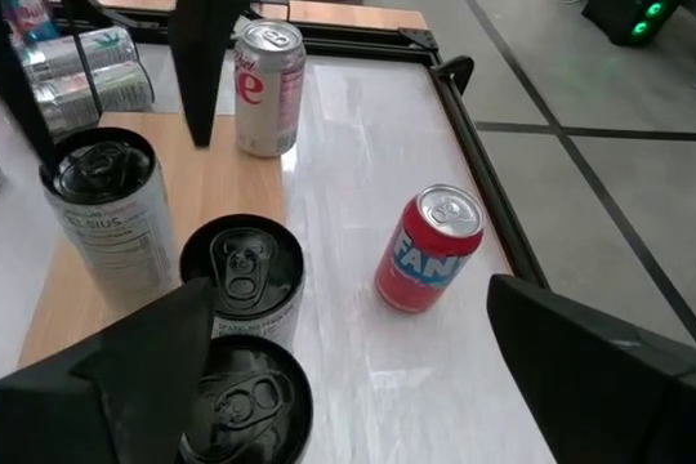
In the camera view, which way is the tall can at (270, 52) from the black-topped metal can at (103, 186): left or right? Right.
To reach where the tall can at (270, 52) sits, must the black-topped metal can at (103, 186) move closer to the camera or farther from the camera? Farther.
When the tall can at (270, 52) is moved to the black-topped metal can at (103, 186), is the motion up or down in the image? Down.
